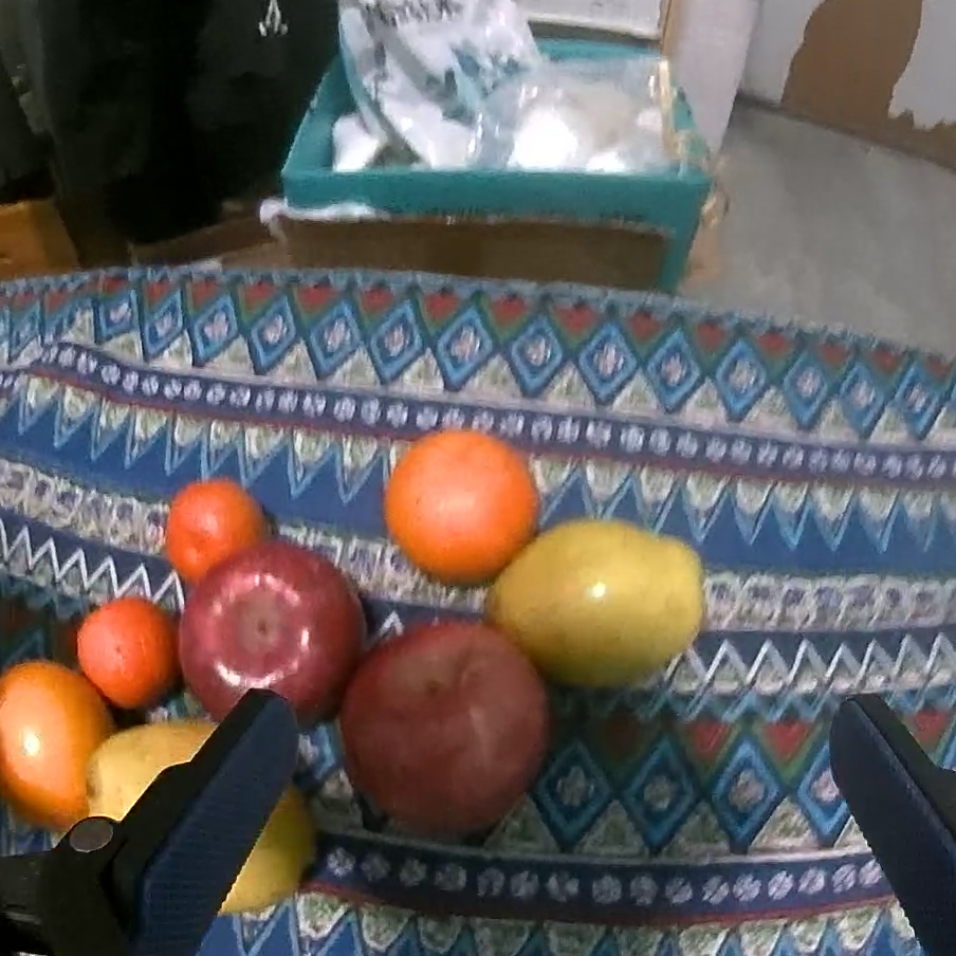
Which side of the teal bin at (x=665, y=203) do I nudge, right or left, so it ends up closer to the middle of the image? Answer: right
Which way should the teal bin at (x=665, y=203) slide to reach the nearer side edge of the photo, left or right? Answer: right
